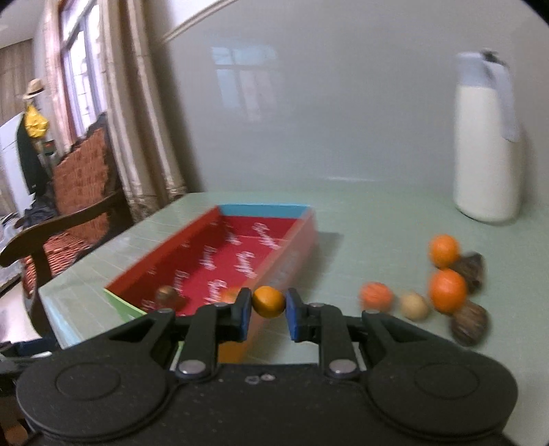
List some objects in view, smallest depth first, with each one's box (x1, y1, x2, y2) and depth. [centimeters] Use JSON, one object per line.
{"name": "brown round nut", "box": [451, 301, 489, 347], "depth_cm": 15.1}
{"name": "beige round ball", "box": [400, 292, 431, 321], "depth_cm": 19.3}
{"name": "brown round nut", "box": [155, 285, 185, 311], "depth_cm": 27.1}
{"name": "red cardboard box", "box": [106, 204, 317, 362], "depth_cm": 38.6}
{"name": "wooden armchair", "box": [0, 114, 132, 336], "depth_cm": 70.9}
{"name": "beige curtain", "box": [98, 0, 186, 221], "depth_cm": 74.9}

